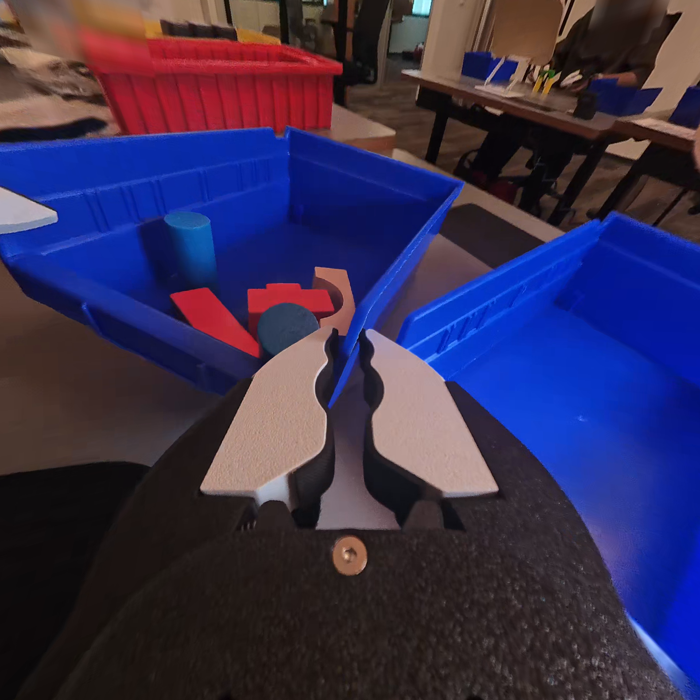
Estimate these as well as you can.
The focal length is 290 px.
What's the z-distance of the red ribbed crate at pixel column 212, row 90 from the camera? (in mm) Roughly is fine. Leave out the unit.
493
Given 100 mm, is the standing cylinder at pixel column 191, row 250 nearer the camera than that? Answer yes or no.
no
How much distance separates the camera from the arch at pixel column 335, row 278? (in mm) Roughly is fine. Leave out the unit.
245
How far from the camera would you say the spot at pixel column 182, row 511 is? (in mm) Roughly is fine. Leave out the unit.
60
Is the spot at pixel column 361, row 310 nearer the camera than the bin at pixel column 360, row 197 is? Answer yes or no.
yes
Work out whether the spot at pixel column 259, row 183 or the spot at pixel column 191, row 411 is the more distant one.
spot at pixel column 259, row 183
